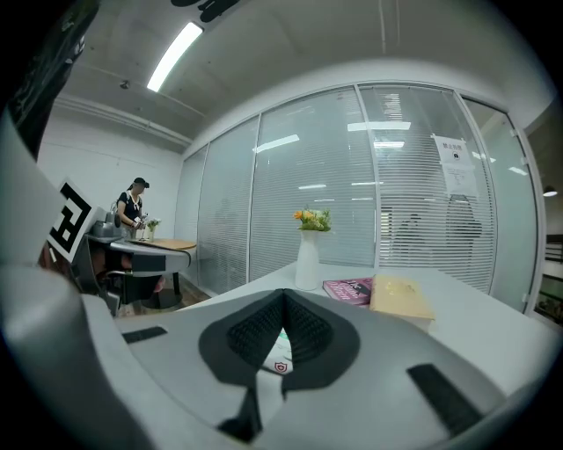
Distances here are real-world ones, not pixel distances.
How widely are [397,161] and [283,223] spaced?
1004mm

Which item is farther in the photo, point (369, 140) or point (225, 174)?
point (225, 174)

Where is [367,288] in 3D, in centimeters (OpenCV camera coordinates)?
(30.1, 23.1, 41.0)

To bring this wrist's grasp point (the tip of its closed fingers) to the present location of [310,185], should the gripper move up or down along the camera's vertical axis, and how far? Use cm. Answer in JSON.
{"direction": "up", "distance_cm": 36.8}

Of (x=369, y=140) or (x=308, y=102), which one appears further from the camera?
(x=308, y=102)

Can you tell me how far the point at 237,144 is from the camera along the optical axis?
151.9cm

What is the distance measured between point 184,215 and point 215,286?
4.913 feet

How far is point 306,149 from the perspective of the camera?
41.73 inches

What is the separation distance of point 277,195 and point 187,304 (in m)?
1.73

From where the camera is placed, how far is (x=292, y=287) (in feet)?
1.67

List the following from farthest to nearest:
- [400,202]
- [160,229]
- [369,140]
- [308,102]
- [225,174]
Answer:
[160,229]
[225,174]
[308,102]
[369,140]
[400,202]

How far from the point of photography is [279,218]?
1148mm

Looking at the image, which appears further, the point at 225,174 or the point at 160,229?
the point at 160,229

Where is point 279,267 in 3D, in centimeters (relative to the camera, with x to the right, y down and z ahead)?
(-4.3, 36.9, 112.1)

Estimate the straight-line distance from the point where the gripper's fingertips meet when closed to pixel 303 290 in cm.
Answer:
43.7

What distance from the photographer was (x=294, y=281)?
574 millimetres

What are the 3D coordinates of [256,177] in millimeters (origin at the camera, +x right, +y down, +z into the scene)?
(-288, -498, 1313)

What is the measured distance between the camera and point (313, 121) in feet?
3.42

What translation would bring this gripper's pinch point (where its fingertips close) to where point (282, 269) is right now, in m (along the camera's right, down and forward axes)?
(-0.002, 0.209, 0.657)

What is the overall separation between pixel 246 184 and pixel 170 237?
2368 mm

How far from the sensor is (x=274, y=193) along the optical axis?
1.19 metres

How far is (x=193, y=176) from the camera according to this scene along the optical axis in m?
2.07

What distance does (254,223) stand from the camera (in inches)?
50.44

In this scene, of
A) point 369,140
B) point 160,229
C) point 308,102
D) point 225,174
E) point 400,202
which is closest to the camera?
point 400,202

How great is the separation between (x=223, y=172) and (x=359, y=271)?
1829mm

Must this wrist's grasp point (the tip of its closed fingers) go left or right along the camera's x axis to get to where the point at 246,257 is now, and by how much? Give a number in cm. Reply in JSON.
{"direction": "left", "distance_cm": 37.5}

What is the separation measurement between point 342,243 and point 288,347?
833 mm
